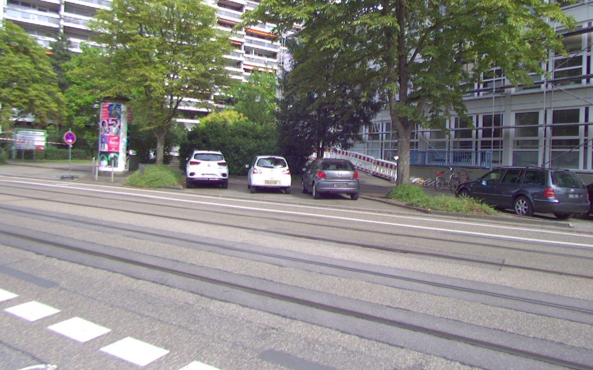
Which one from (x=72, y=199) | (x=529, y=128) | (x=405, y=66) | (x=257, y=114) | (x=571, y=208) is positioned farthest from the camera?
(x=257, y=114)

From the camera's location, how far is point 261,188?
54.9 ft

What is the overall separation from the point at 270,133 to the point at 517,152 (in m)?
14.2

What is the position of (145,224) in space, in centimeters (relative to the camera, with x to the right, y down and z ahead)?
(-299, 76, 855)

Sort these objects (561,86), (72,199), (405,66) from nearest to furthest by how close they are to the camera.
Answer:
(72,199)
(405,66)
(561,86)

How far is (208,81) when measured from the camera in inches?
793

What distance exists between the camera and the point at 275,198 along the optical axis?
1548cm

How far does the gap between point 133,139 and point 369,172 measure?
53.2 feet

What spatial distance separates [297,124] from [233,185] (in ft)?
14.2

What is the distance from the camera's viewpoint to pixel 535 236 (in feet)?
33.0

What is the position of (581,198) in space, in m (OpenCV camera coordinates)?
(7.76, 0.36, 11.42)

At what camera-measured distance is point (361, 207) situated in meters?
13.4

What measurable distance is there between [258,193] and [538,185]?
979 centimetres

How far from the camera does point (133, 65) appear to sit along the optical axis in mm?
21556

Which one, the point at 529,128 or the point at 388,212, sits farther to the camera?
the point at 529,128

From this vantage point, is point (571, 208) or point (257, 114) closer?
point (571, 208)

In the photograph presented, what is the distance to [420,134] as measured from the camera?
2569 cm

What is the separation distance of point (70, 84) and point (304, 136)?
1244 inches

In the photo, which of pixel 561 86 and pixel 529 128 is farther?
pixel 529 128

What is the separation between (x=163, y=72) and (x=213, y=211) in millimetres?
11698

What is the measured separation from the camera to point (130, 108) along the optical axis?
23399 millimetres

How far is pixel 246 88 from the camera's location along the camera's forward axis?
54734mm

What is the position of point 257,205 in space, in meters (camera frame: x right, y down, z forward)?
(-1.18, 0.60, 12.94)
